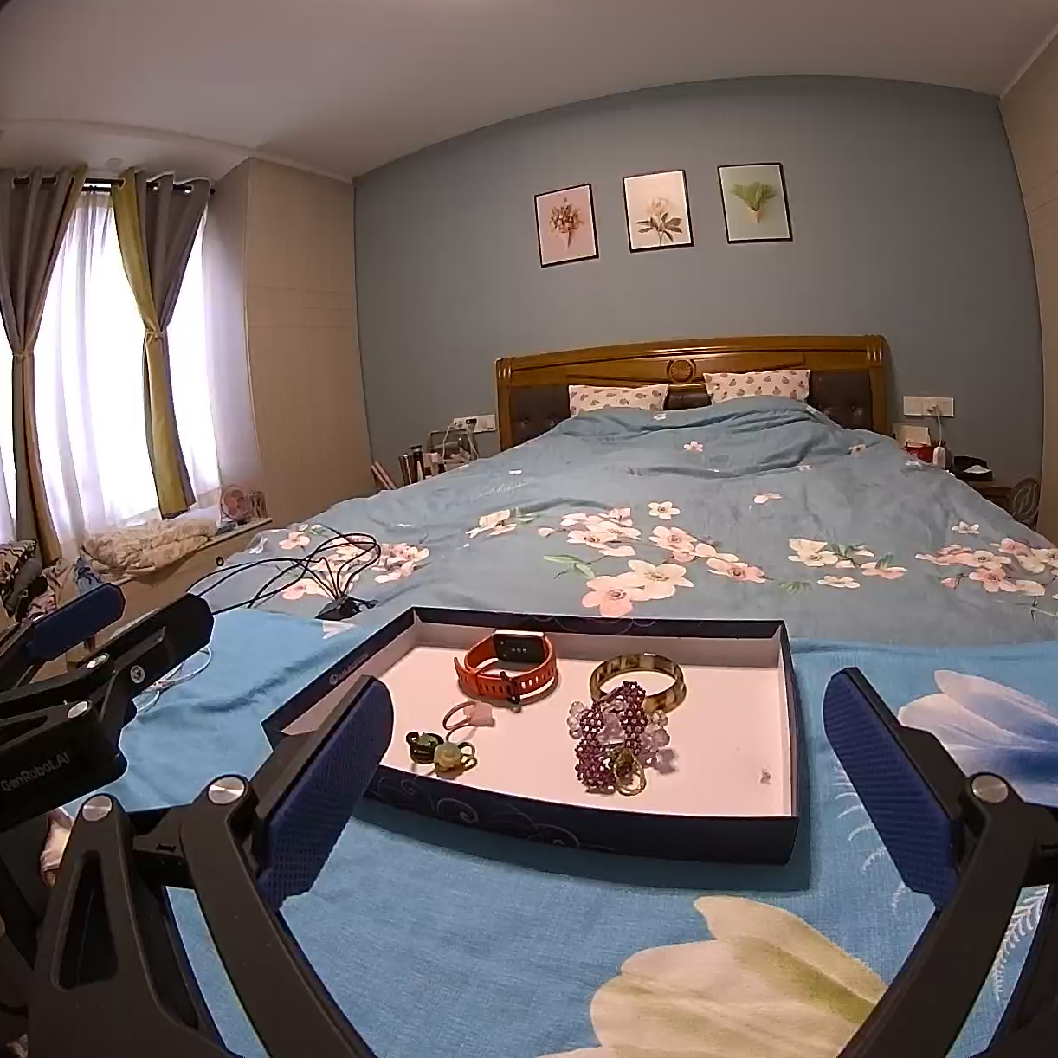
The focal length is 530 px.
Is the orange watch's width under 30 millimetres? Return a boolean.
False

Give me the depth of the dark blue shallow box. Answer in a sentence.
From the lens, the dark blue shallow box is about 237 millimetres away.

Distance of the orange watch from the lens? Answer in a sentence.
The distance between the camera and the orange watch comes out to 379 millimetres.

